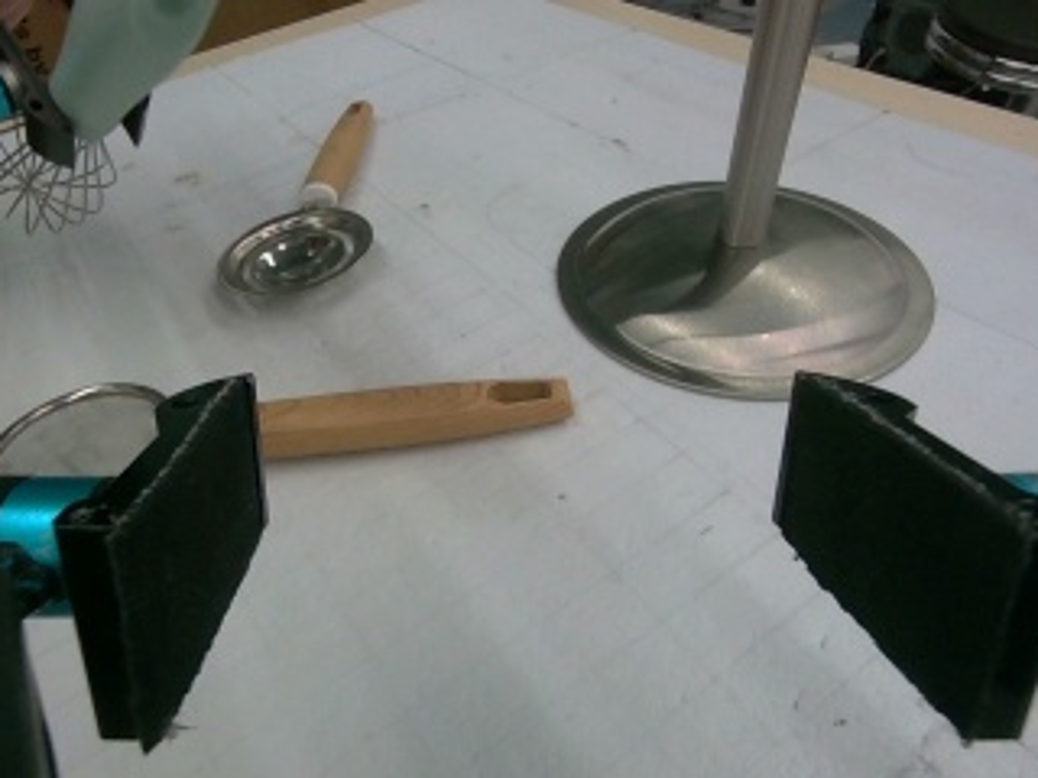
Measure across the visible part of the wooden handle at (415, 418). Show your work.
Physical size ~ 2.0 cm
Edges: (412, 386), (418, 444)
Size in the image = sqrt((418 - 412)**2 + (444 - 386)**2) = 58 px
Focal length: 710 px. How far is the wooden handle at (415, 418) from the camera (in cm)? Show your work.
Depth = focal length * physical size / size in the image = 710 * 2.0 / 58 = 24.5 cm
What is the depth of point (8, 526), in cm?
6.9
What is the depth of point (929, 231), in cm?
30.1
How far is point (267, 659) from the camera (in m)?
0.198
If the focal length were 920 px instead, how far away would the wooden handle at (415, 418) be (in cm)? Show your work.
Depth = focal length * physical size / size in the image = 920 * 2.0 / 58 = 31.7 cm
